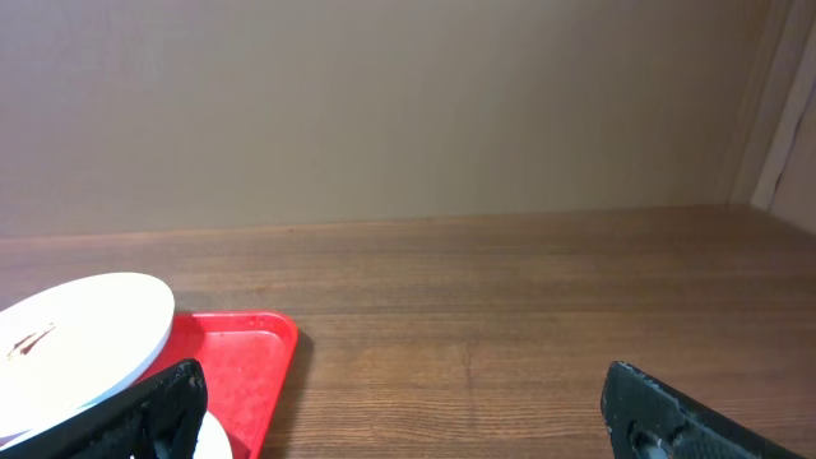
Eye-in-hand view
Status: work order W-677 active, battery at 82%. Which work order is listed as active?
W-677

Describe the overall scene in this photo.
A brown wooden table stands against a plain, pale wall. On the left, white dishes rest in and over a red tray, while the rest of the table is mostly bare. Two dark gripper fingers reach in from the bottom corners.

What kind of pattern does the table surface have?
It has a brown wood-grain pattern with streaks running across it.

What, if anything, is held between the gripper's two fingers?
Nothing

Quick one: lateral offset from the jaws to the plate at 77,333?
Around 31.4 cm to the left.

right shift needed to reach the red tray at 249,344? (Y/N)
N.

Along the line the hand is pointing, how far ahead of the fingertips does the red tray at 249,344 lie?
Around 23.0 cm to go.

